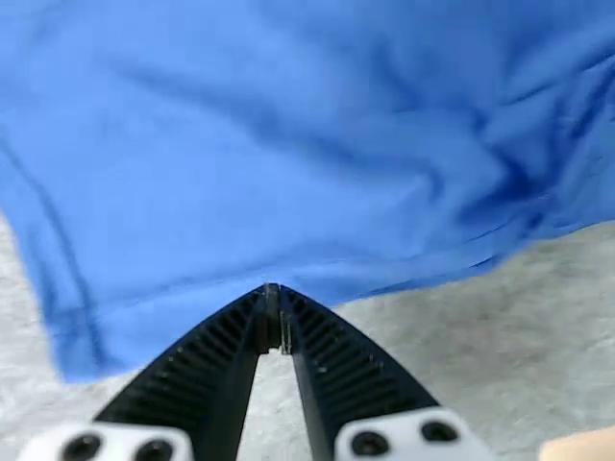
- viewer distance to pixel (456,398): 21 centimetres.
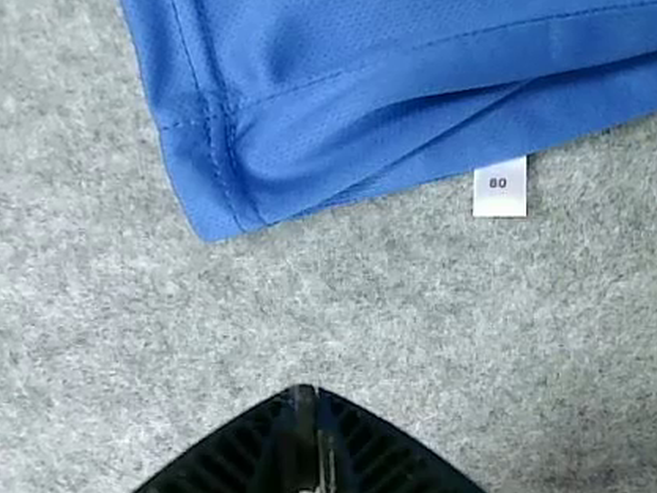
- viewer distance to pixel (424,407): 22 centimetres.
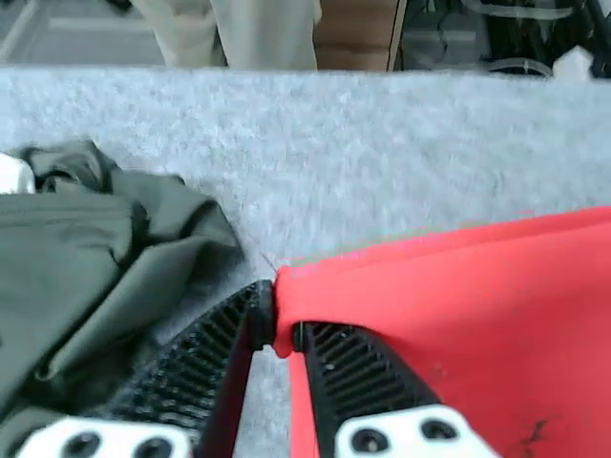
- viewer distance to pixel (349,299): 12 centimetres.
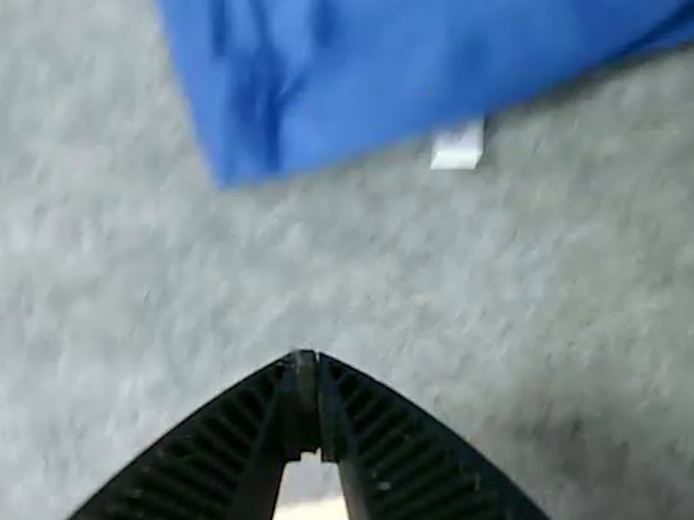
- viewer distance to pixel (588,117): 21 centimetres.
